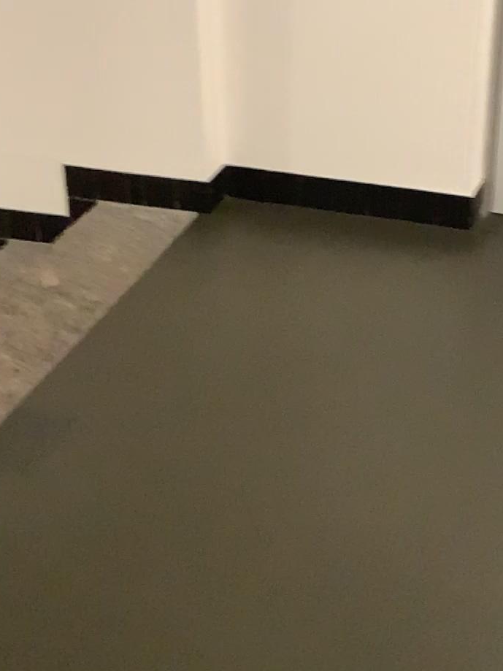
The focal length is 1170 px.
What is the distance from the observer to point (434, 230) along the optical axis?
309 centimetres

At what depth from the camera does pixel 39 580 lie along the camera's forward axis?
2002 millimetres

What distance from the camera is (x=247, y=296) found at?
2.82 metres

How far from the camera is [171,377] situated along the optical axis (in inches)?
99.5

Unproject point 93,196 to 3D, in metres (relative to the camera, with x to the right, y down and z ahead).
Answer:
(-0.45, -0.40, 3.36)

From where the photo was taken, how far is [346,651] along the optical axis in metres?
1.85

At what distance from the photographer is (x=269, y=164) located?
324 cm

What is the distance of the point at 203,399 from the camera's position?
2.45 meters

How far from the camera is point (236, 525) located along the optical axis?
6.92 feet

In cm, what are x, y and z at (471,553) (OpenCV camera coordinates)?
(38, 38, 203)

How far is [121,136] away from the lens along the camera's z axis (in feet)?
10.6

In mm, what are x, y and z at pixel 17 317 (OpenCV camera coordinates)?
(-540, -44, 2758)
